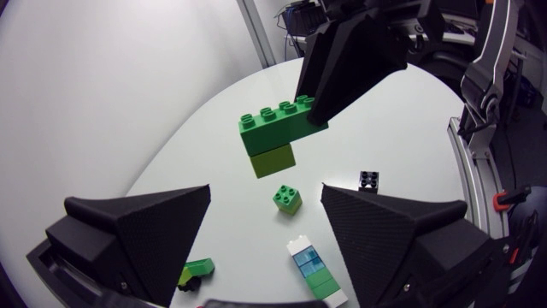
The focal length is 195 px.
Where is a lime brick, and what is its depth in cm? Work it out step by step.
Pixel: (273, 160)
Opposite edges: (254, 168), (293, 154)
Size in the image = sqrt((293 - 254)^2 + (168 - 154)^2) = 41 px
True size ≈ 3.1 cm
Depth = focal length * true size / size in the image = 195 * 3.1 / 41 = 14.7 cm
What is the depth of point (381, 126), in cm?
37.6
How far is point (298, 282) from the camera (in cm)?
21.8
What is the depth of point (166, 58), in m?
0.666
